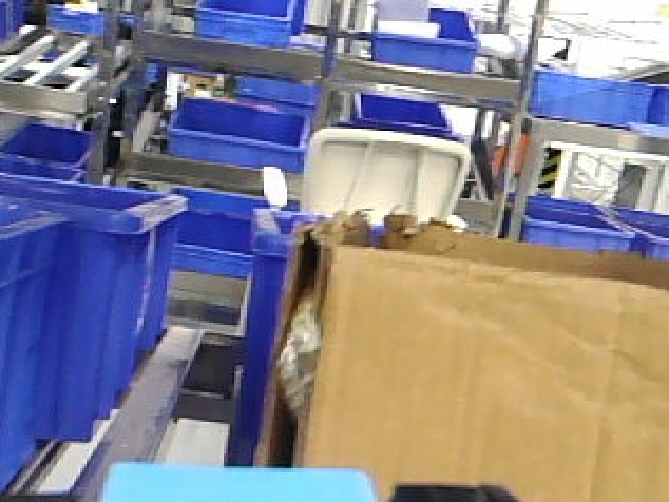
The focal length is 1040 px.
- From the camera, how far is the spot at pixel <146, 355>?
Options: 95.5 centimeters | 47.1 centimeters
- 95.5 centimeters
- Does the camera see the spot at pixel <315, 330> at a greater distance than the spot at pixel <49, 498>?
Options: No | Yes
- Yes
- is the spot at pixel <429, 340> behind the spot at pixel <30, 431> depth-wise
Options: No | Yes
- No
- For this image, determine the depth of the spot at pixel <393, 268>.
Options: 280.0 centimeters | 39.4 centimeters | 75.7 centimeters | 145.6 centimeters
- 39.4 centimeters
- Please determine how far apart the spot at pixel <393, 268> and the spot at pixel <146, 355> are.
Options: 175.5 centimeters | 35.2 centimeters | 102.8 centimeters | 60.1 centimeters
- 60.1 centimeters
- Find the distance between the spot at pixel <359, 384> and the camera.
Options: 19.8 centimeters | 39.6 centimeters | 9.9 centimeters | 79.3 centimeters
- 39.6 centimeters
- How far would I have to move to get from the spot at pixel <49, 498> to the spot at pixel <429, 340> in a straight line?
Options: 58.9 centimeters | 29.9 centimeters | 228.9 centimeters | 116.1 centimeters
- 29.9 centimeters
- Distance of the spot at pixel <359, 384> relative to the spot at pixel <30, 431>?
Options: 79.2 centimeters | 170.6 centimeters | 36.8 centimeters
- 36.8 centimeters
